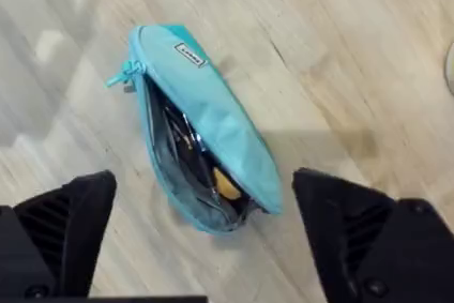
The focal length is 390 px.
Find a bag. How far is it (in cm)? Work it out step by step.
Position in the image: (223, 141)
Opposite edges: (138, 26), (244, 223)
Span in pixels = √((244 - 138)² + (223 - 26)²) = 224 px
Actual span ≈ 23.0 cm
Distance from the camera = focal length × actual span / span in pixels = 390 × 23.0 / 224 = 40.0 cm
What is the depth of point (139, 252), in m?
0.47
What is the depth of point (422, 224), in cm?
13.2
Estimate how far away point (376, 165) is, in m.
0.44
